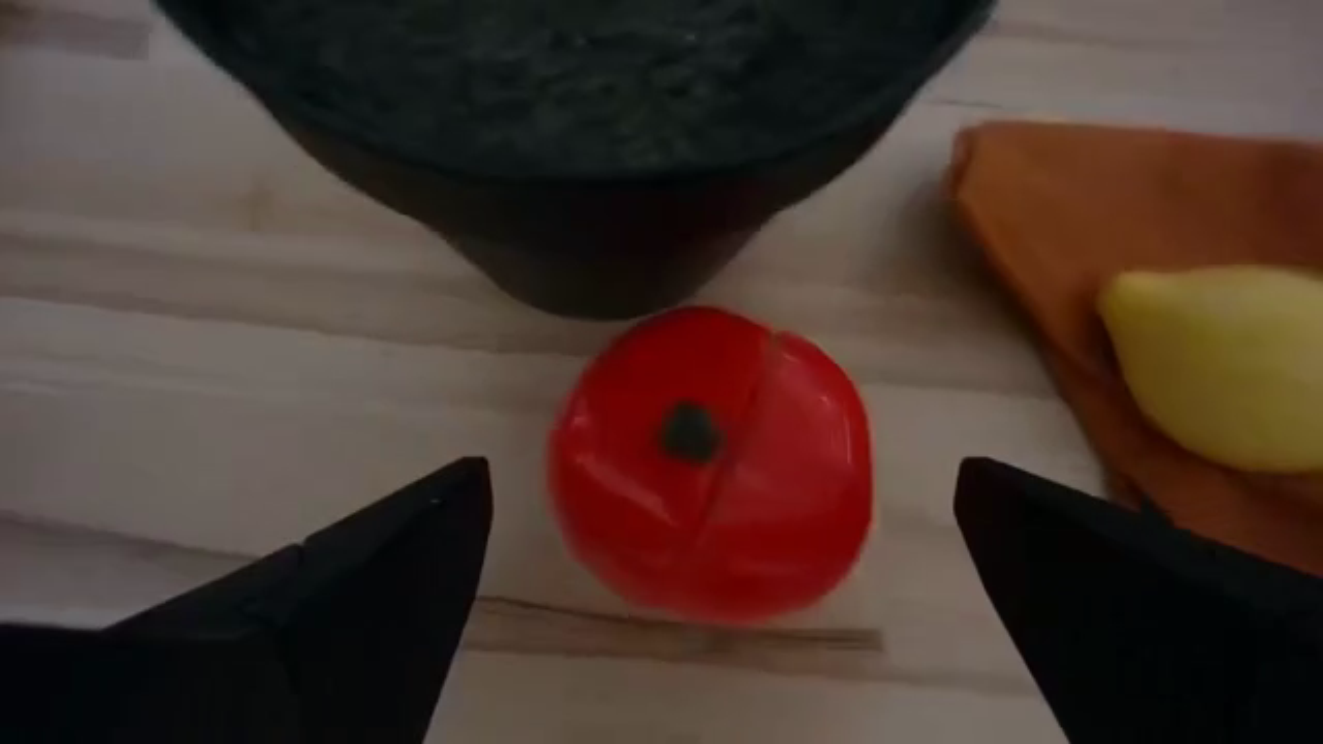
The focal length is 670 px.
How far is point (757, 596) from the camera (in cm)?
11.1
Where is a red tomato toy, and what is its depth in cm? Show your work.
Location: (710, 463)
Edges: (561, 417), (871, 520)
Size in pixels = √((871 − 561)² + (520 − 417)²) = 327 px
True size ≈ 5.6 cm
Depth = focal length × true size ÷ size in pixels = 670 × 5.6 ÷ 327 = 11.5 cm
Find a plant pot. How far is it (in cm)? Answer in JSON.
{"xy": [579, 125], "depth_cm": 8.8}
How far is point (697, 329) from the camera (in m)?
0.119
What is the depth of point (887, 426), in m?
0.169
